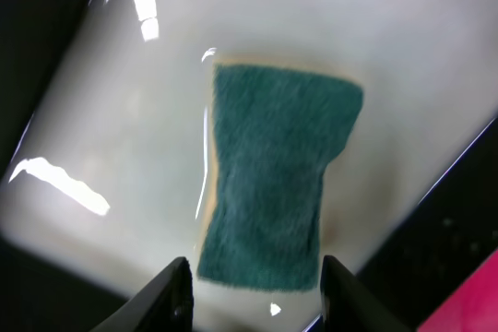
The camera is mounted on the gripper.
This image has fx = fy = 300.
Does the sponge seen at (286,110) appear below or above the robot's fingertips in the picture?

above

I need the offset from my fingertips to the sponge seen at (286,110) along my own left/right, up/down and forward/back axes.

1.0cm right, then 4.5cm up, then 2.6cm forward

